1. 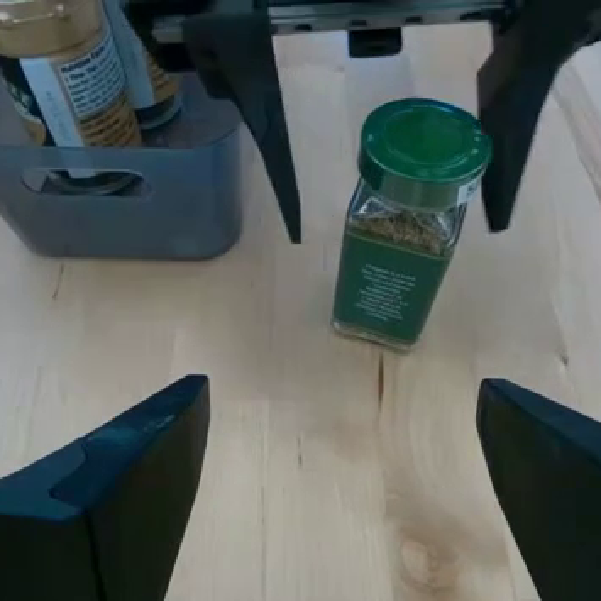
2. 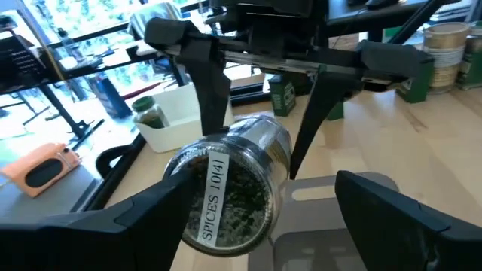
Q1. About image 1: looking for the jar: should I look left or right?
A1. right

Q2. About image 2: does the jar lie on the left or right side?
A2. left

